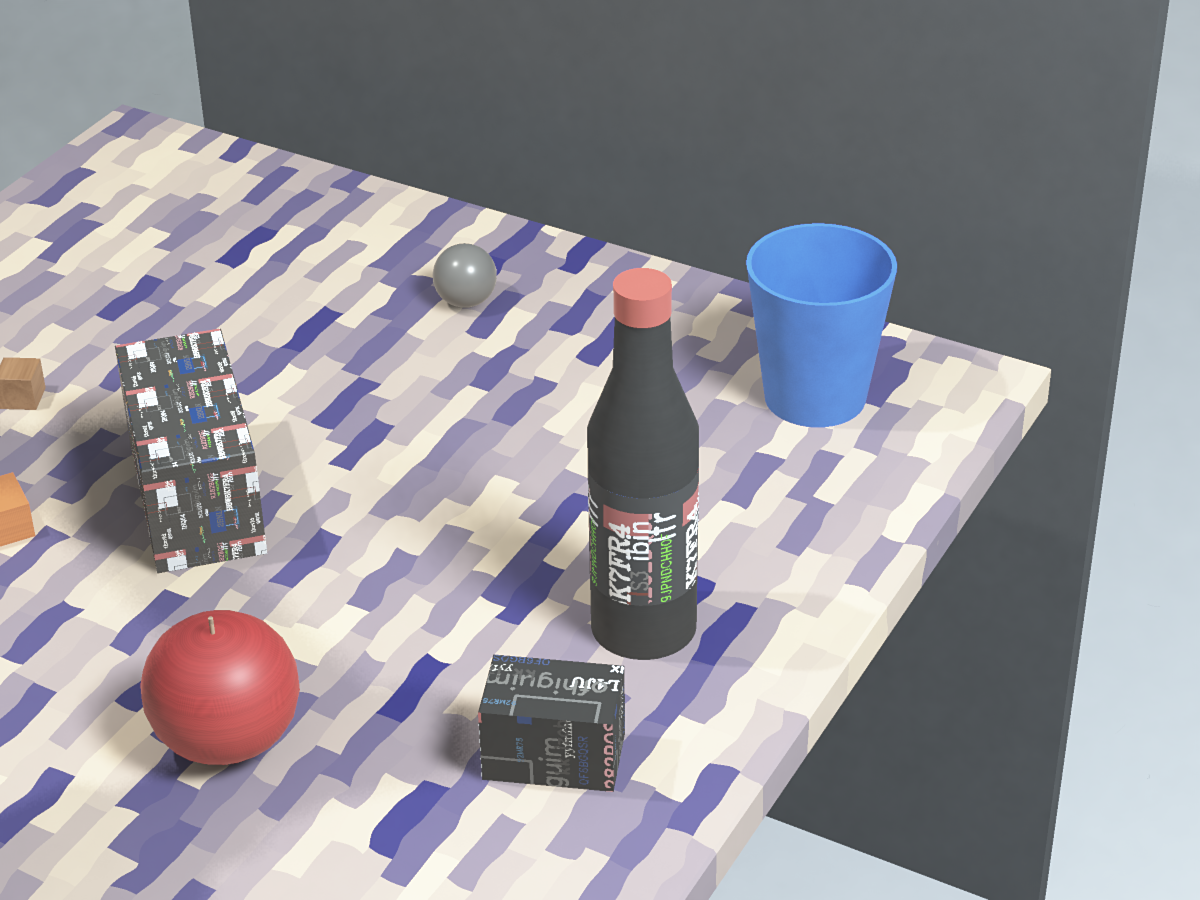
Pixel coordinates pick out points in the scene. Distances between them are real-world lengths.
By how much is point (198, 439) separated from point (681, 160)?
51.1 centimetres

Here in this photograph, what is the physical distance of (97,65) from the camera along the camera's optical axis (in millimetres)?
3231

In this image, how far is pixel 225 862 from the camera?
127.1 centimetres

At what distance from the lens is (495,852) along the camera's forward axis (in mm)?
1274

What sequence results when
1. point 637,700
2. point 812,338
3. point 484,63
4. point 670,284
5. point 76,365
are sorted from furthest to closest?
1. point 484,63
2. point 76,365
3. point 812,338
4. point 637,700
5. point 670,284

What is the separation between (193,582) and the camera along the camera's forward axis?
1.446m

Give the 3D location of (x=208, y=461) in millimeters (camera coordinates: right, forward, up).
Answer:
(-222, 1415, -7)

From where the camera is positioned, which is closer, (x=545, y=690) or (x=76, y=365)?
(x=545, y=690)

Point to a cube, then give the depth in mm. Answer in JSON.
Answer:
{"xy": [21, 383], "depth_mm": 1570}

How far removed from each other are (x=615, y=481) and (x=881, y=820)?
0.847 m

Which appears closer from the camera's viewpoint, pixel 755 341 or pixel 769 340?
pixel 769 340

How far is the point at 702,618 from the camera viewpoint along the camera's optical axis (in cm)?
141.5

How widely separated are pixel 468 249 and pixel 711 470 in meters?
0.246

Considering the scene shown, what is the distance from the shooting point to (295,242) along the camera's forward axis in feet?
5.696

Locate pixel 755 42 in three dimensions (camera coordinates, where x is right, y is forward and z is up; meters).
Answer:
(0.107, 1.710, 0.280)

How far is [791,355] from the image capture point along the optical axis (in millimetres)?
1520

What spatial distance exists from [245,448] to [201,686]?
0.619 ft

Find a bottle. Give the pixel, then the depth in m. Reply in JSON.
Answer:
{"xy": [643, 483], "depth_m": 1.312}

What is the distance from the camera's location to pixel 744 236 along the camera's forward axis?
5.933 ft
